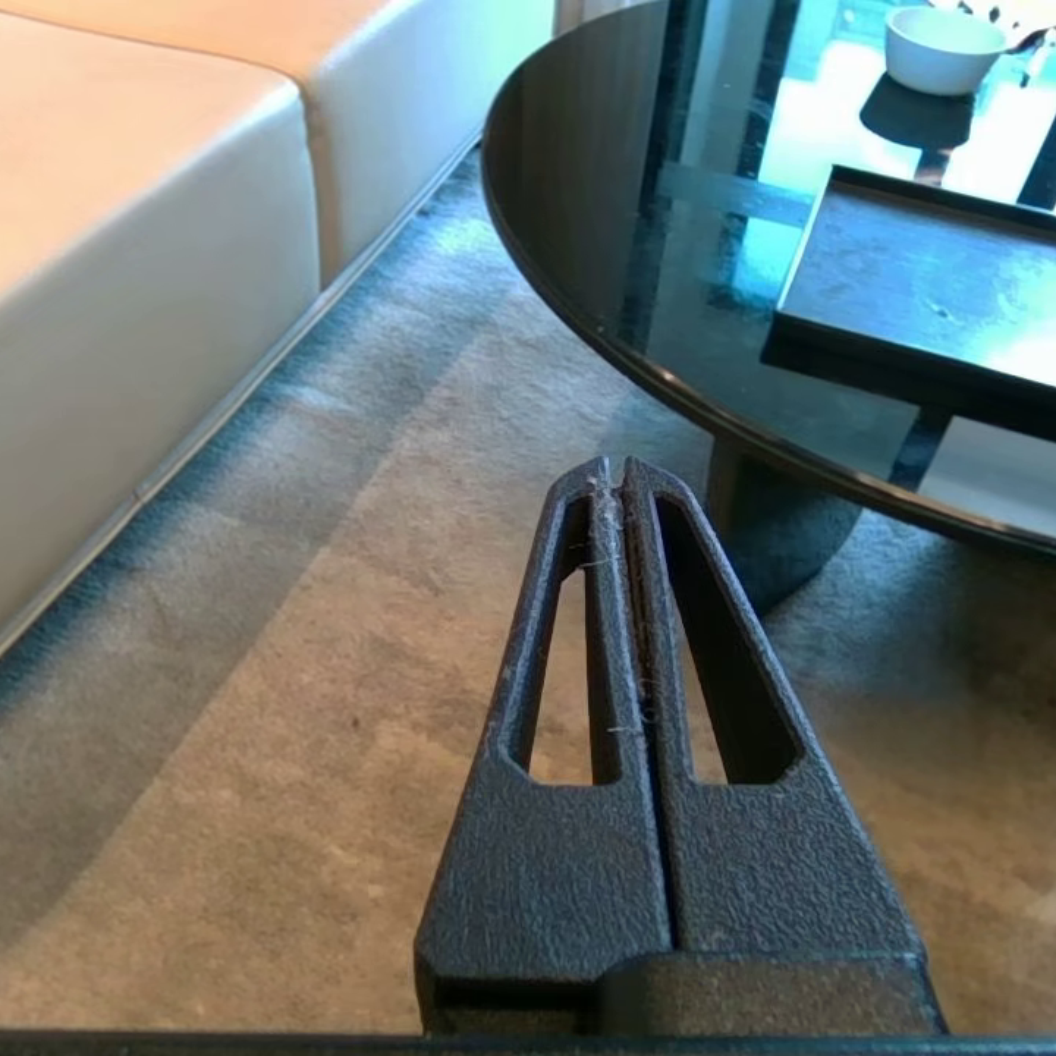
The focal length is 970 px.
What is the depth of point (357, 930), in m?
0.802
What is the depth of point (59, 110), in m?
0.854
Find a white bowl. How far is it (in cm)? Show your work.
Position in the image: (935, 56)
Edge pixels: (886, 43), (994, 60)
Apparent span = √((994 − 886)² + (60 − 43)²) = 109 px
Real span ≈ 10.4 cm
Distance = focal length × real span / apparent span = 970 × 10.4 / 109 = 92.6 cm
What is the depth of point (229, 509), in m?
1.113
